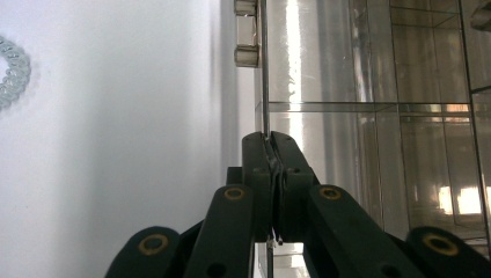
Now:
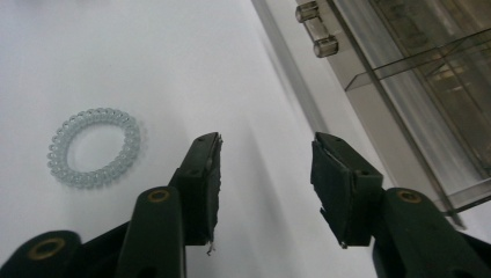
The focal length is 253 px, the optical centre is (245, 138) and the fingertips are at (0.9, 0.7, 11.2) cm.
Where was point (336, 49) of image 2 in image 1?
[256, 63]
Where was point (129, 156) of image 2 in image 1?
[12, 93]
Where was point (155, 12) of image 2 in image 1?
out of view
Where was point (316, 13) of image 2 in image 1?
[255, 12]
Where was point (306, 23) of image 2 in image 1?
[237, 20]
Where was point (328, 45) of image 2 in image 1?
[248, 56]
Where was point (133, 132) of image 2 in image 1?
[20, 65]
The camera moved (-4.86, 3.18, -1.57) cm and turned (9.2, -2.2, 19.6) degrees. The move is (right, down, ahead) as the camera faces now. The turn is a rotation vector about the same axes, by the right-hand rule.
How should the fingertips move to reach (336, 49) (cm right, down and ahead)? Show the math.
In image 1: (256, 63)
Lens distortion: small
Without the rotation = (256, 63) rotated by (-9.2, 2.2, -19.6) degrees = (247, 104)
Disparity in x = 247 - 336 = -89 px
Pixels from centre = 247 - 245 = 2 px
Depth = (focal length * move right - pixels from centre * move ahead) / disparity = (253 * (-4.86) - 2 * (-1.57)) / (-89) = (-1229.58 - (-3.14)) / (-89) = -1226.44 / (-89) = 13.8 cm
Right of the camera = (x - centre x) * depth / focal length = (336 - 245) * 13.8 / 253 = 5.0 cm
Down from the camera = (y - centre y) * depth / focal length = (49 - 138) * 13.8 / 253 = -4.9 cm
From the fingertips = (right, down, depth) - fingertips = (5.0, -4.9, 13.8) - (0.9, 0.7, 11.2) = (4.1, -5.6, 2.6) cm
Between the fingers? no
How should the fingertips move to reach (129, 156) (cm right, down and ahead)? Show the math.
In image 1: (12, 93)
Lens distortion: small
Without the rotation = (12, 93) rotated by (-9.2, 2.2, -19.6) degrees = (32, 211)
Disparity in x = 32 - 129 = -97 px
Pixels from centre = 32 - 245 = -213 px
Depth = (focal length * move right - pixels from centre * move ahead) / disparity = (253 * (-4.86) - (-213) * (-1.57)) / (-97) = (-1229.58 - 334.41) / (-97) = -1563.99 / (-97) = 16.1 cm
Right of the camera = (x - centre x) * depth / focal length = (129 - 245) * 16.1 / 253 = -7.4 cm
Down from the camera = (y - centre y) * depth / focal length = (156 - 138) * 16.1 / 253 = 1.1 cm
From the fingertips = (right, down, depth) - fingertips = (-7.4, 1.1, 16.1) - (0.9, 0.7, 11.2) = (-8.3, 0.4, 4.9) cm
Between the fingers? no
